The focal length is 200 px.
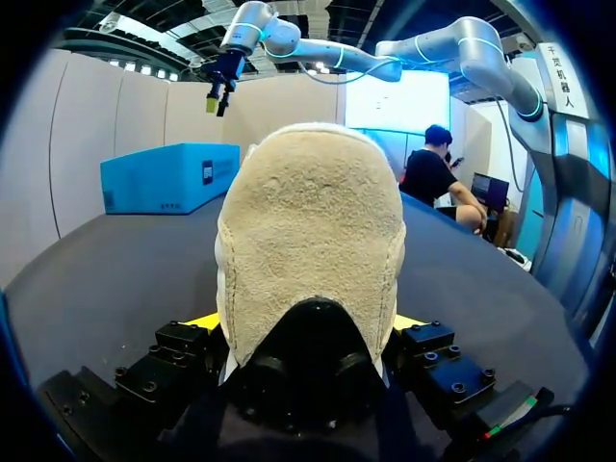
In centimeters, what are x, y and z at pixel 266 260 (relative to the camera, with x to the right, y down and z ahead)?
(-1.2, 0.7, 6.0)

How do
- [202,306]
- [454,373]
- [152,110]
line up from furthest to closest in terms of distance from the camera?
[152,110] → [202,306] → [454,373]

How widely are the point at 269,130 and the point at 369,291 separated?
100.69 inches

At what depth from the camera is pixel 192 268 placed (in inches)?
7.61

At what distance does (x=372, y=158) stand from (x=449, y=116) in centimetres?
194.5

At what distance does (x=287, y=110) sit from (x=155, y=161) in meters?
2.21

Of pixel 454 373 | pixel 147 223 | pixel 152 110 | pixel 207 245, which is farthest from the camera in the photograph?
pixel 152 110

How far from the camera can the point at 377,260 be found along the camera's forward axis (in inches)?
2.45

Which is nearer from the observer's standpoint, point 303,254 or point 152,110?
point 303,254

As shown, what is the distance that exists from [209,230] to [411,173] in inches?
50.78

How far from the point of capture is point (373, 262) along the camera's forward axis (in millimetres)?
62

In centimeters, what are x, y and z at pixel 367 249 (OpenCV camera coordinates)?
(1.9, 0.4, 6.1)

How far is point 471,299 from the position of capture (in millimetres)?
161

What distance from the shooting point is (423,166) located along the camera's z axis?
1.07 meters

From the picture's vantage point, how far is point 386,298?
64 millimetres

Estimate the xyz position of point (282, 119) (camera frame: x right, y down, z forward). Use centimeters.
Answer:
(-28.3, -137.4, 212.5)

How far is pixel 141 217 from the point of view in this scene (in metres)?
0.33

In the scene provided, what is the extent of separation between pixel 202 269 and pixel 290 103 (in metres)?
2.42

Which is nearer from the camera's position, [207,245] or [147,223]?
[207,245]

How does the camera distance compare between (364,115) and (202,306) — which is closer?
(202,306)

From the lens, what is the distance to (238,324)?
6.2 centimetres

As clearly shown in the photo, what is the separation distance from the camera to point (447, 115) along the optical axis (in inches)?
47.81

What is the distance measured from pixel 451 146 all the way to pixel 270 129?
86.15 inches
